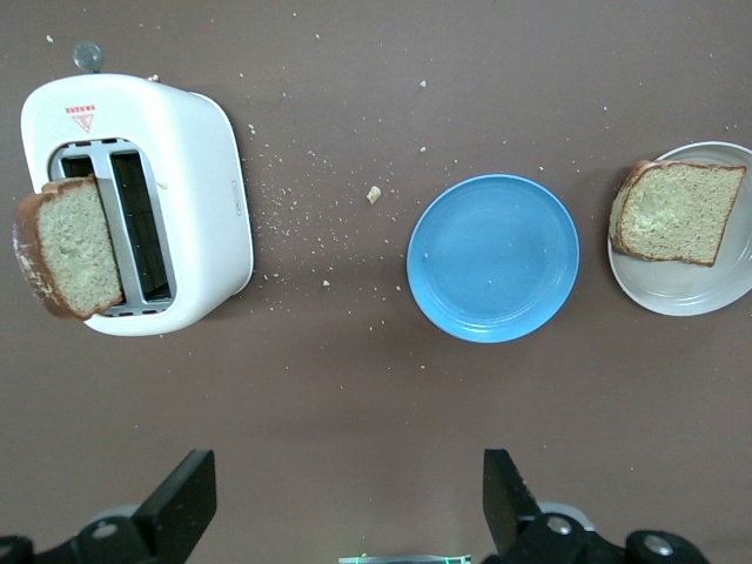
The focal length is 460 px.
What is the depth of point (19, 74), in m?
0.502
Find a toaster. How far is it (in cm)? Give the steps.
Position in the image: (155, 141)
Opposite edges: (113, 74), (172, 330)
Size in the image = √((172 - 113)² + (330 - 74)²) = 263 px
True size ≈ 21.4 cm
Distance = focal length · true size / size in the image = 460 · 21.4 / 263 = 37.4 cm
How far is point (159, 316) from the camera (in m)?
0.401
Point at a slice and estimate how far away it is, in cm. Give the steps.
Position in the image: (61, 232)
Opposite edges: (48, 185), (81, 320)
Size in the image = √((81 - 48)² + (320 - 185)²) = 139 px
True size ≈ 10.4 cm
Distance = focal length · true size / size in the image = 460 · 10.4 / 139 = 34.4 cm
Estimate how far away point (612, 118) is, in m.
0.502
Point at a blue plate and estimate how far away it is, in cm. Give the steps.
Position in the image: (495, 247)
Opposite edges: (407, 259), (578, 259)
Size in the image = 578 - 407 = 171 px
True size ≈ 19.7 cm
Distance = focal length · true size / size in the image = 460 · 19.7 / 171 = 53.0 cm
